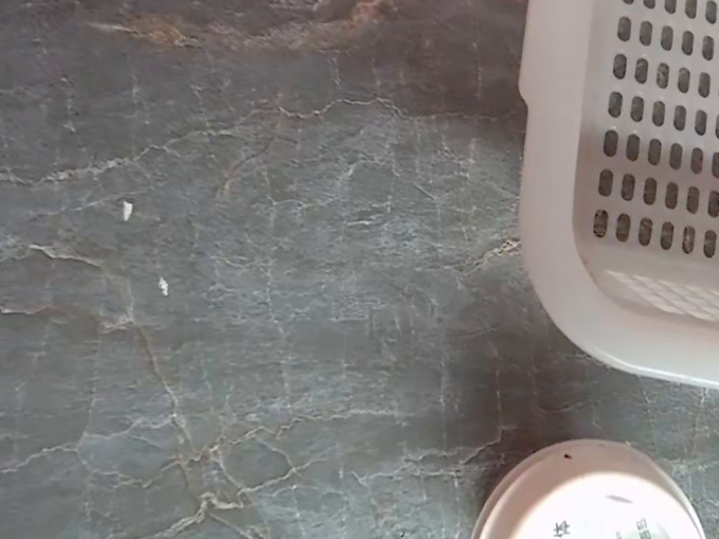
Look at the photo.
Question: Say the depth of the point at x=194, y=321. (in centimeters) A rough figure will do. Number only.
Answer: 28

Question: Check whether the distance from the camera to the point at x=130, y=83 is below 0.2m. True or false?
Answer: False

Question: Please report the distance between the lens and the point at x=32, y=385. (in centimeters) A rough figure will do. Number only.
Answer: 28

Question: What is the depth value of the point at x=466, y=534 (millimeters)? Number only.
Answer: 273

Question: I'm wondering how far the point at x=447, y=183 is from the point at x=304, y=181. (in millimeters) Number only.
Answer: 54

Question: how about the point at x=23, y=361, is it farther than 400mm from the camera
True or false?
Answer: False

